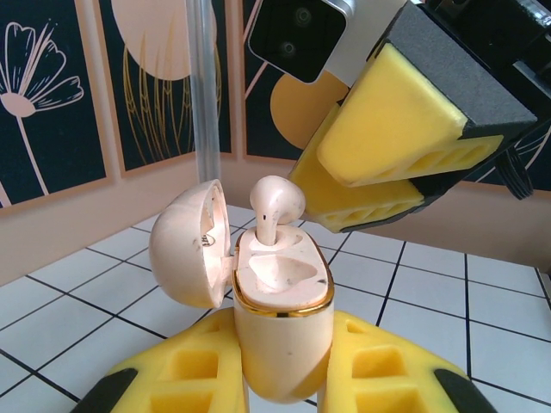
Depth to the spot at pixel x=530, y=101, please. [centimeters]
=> I'd say 12.2 cm.
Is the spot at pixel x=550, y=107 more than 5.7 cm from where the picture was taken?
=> Yes
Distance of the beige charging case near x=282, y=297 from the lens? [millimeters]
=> That's 68 mm.
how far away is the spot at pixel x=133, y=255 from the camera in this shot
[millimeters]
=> Around 574 mm.
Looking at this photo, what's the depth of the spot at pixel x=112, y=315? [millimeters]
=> The depth is 434 mm.
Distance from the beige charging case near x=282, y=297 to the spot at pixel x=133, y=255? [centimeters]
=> I get 56.4 cm.
